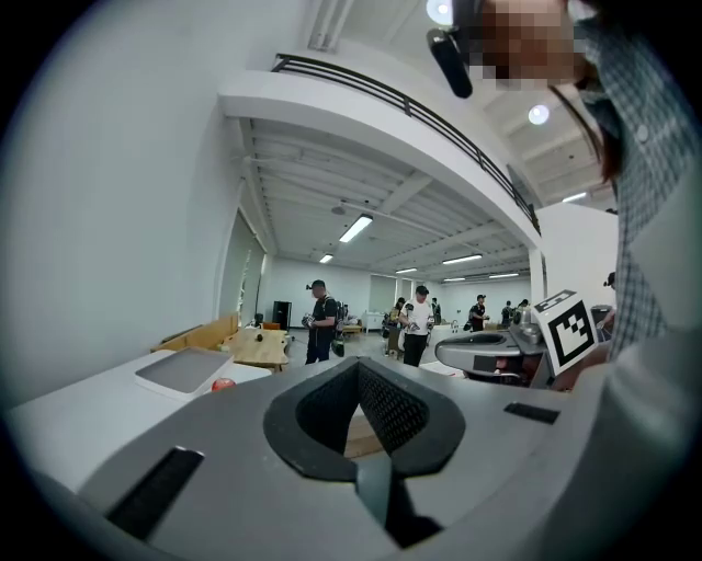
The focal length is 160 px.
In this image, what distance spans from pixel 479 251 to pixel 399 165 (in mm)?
3458

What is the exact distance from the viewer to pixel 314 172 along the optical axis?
1.854 metres

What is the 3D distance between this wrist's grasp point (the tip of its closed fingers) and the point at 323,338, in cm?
215.2

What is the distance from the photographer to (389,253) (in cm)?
488.4

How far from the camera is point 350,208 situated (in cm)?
268.0

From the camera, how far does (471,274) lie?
4681mm

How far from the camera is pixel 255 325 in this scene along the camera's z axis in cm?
396.0

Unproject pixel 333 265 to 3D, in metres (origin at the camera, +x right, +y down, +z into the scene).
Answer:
(-0.679, -0.482, 5.417)

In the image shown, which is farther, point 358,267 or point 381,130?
point 358,267

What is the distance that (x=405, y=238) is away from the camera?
3724mm

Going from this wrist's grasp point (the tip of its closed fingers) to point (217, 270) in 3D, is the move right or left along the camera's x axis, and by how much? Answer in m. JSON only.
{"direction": "left", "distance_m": 1.502}

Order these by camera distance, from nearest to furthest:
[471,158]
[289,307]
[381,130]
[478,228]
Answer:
1. [381,130]
2. [471,158]
3. [478,228]
4. [289,307]

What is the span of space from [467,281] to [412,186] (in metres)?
4.398

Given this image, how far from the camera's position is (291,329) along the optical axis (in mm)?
5309

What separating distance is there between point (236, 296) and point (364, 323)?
3659mm

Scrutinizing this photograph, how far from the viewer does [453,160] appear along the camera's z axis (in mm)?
1318

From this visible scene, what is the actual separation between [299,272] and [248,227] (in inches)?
103.76

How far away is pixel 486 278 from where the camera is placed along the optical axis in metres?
4.549

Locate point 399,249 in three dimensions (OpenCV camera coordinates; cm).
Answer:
(126.4, -86.9, 449.5)

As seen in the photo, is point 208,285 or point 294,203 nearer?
point 208,285

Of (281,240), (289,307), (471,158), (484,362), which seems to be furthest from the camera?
(289,307)

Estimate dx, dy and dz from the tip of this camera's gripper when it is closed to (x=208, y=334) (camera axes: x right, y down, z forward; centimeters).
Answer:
(-141.2, 47.4, 114.1)

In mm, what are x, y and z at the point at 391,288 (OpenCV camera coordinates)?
(1161, 271, 5193)

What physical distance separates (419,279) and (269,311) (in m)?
5.079

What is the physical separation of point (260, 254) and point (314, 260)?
5.472 feet

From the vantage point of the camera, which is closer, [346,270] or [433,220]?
[433,220]

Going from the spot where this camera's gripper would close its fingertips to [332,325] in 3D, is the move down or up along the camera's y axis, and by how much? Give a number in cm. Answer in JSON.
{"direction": "down", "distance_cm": 54.1}
